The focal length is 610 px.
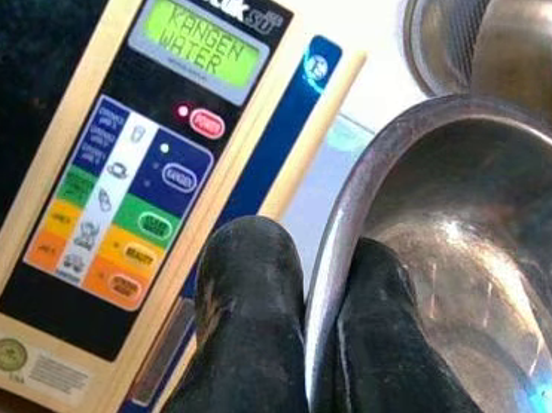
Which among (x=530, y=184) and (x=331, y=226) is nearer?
(x=331, y=226)

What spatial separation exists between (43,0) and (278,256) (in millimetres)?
270

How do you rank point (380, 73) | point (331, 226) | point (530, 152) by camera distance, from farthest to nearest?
point (380, 73) → point (530, 152) → point (331, 226)

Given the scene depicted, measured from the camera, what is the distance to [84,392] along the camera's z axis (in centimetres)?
32.7

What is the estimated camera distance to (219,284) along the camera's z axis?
0.09 metres

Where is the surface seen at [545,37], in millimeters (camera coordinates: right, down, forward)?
(194, -122, 441)

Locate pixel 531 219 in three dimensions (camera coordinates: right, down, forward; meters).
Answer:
(0.078, 0.004, 0.183)

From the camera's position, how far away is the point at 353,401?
2.51 inches

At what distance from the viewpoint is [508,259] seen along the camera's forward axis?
18.6 cm

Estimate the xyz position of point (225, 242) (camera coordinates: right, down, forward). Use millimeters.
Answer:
(-8, 6, 97)

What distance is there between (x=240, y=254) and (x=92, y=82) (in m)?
0.25

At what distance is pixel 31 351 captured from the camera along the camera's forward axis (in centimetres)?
31.9

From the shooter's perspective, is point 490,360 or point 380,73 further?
point 380,73

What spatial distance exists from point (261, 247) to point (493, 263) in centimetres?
11.5

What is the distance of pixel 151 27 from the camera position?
313mm

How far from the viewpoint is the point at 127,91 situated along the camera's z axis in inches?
12.34

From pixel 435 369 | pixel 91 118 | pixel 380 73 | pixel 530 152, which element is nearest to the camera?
pixel 435 369

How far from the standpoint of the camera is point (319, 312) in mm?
79

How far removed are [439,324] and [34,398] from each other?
252 mm

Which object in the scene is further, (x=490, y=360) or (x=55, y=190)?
(x=55, y=190)

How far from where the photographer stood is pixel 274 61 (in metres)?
0.32

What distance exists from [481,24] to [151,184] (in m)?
0.30

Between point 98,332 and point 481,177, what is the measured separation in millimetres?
233
